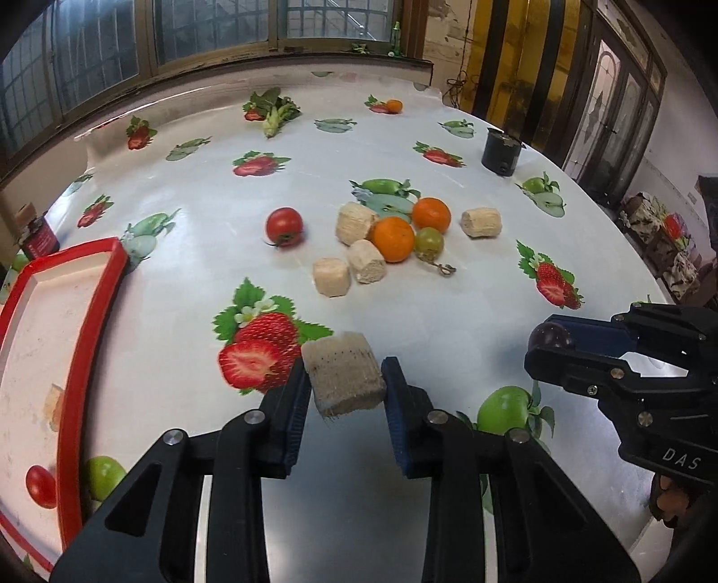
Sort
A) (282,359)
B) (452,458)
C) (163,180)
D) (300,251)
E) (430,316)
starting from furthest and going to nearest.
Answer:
(163,180), (300,251), (430,316), (282,359), (452,458)

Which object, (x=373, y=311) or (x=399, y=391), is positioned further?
(x=373, y=311)

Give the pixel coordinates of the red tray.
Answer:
[96,295]

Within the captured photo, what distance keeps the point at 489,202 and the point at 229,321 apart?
31.2cm

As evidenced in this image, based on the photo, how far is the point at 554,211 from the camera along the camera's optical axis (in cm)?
30.1

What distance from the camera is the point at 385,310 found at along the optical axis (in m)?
0.190

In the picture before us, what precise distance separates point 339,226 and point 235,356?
0.409 ft

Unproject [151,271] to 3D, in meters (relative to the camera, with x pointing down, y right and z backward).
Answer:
(-0.020, -0.172, -0.201)

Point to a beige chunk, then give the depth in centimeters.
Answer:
(343,379), 10.5 centimeters

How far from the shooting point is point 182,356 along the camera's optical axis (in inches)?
6.22

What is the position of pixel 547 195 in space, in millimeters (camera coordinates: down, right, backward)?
(-151, 309, -319)

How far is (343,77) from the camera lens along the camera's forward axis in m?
0.473

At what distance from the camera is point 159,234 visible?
23.2 cm

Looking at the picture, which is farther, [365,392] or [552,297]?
[552,297]

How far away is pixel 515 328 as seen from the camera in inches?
7.25

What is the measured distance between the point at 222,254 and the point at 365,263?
120mm

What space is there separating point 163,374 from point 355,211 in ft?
0.603

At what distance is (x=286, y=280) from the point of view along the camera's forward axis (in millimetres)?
201

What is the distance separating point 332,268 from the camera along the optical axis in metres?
0.185
